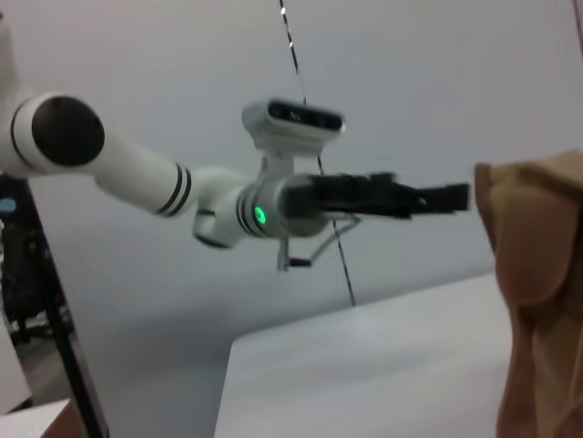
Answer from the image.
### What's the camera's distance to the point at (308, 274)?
33.7 in.

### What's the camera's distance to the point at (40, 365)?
141.8 in.

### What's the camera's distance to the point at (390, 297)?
34.1 in.

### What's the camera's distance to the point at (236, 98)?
31.7 in.

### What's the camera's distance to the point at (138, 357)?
34.3 in.

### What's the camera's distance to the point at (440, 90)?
32.1 in.

